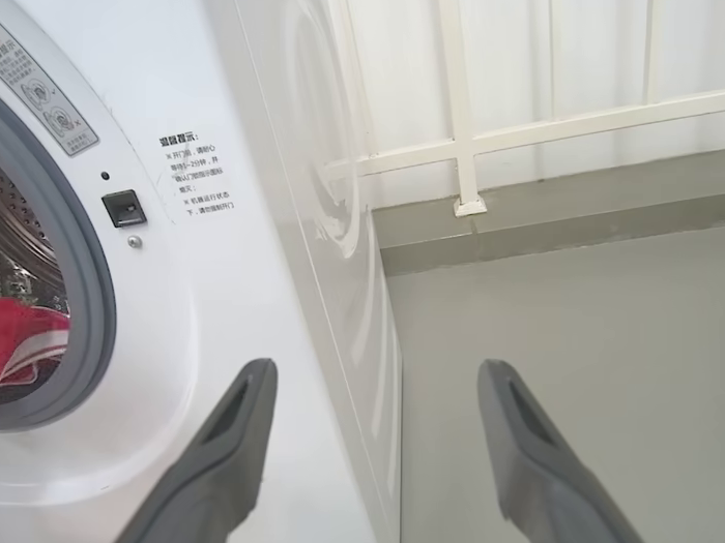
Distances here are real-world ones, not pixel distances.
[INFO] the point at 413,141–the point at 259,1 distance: 942 mm.
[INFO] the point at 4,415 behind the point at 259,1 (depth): 98 mm.
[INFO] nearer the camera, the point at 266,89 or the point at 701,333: The point at 266,89.
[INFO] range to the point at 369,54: 1168 mm.
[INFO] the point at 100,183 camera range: 325 mm.
